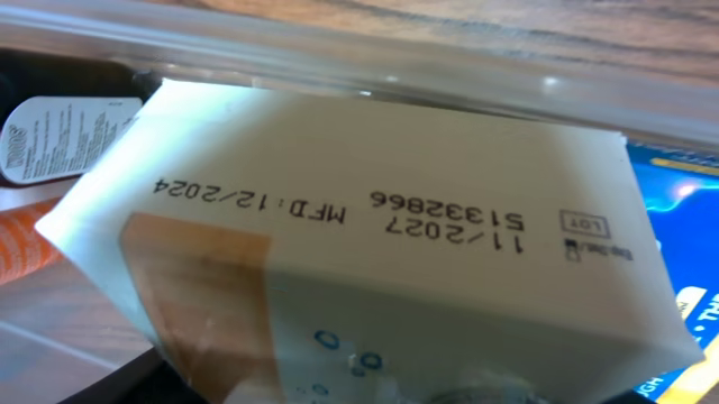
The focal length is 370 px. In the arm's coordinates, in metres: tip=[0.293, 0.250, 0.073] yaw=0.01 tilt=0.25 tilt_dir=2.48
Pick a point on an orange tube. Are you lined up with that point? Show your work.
Orange tube: at (28, 253)
Going straight down, the gripper lands at: (392, 227)
Gap right in the image ≈ -0.141 m
Gap up in the image ≈ -0.001 m
Image right, in the arm's axes = (cos(yaw), sin(yaw)) = (cos(0.01), sin(0.01)) = (1.000, 0.010)
Image up, in the arm's axes = (-sin(yaw), cos(yaw)) = (-0.010, 1.000)
Move = gap right × image right + gap up × image up = -0.141 × (1.000, 0.010) + (-0.001) × (-0.010, 1.000) = (-0.141, -0.002) m
Target = tip + move = (0.293, 0.250) + (-0.141, -0.002) = (0.152, 0.248) m
Length of the move = √((-0.141)² + (-0.002)²) = 0.141 m
Lined up (within 0.02 m)? 0.141 ≥ 0.02, so no
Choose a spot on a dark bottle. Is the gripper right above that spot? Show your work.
Dark bottle: at (73, 99)
Going straight down, the gripper lands at: (392, 227)
Gap right in the image ≈ -0.122 m
Gap up in the image ≈ 0.059 m
Image right, in the arm's axes = (cos(yaw), sin(yaw)) = (cos(0.01), sin(0.01)) = (1.000, 0.010)
Image up, in the arm's axes = (-sin(yaw), cos(yaw)) = (-0.010, 1.000)
Move = gap right × image right + gap up × image up = -0.122 × (1.000, 0.010) + 0.059 × (-0.010, 1.000) = (-0.123, 0.058) m
Target = tip + move = (0.293, 0.250) + (-0.123, 0.058) = (0.170, 0.308) m
Length of the move = √((-0.123)² + 0.058²) = 0.136 m
Lined up (within 0.02 m)? 0.136 ≥ 0.02, so no
